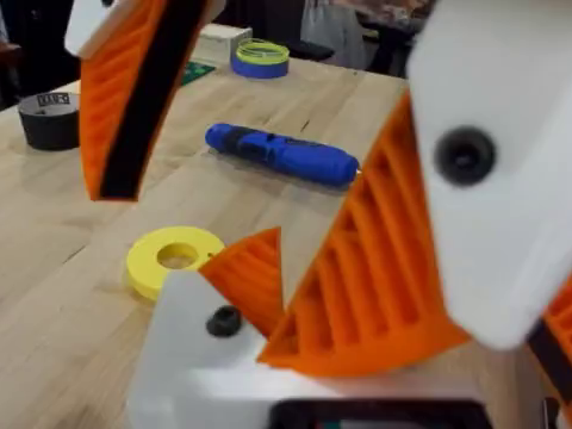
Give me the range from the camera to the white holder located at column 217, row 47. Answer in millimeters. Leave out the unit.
891

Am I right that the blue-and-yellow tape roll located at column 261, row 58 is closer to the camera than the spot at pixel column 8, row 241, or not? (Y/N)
N

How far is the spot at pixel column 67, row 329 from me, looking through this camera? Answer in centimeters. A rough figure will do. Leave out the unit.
34

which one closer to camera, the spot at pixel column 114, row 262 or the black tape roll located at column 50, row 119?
spot at pixel column 114, row 262

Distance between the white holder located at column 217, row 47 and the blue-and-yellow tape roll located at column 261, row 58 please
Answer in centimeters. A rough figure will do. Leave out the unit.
11

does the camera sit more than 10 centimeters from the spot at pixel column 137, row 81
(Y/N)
Y

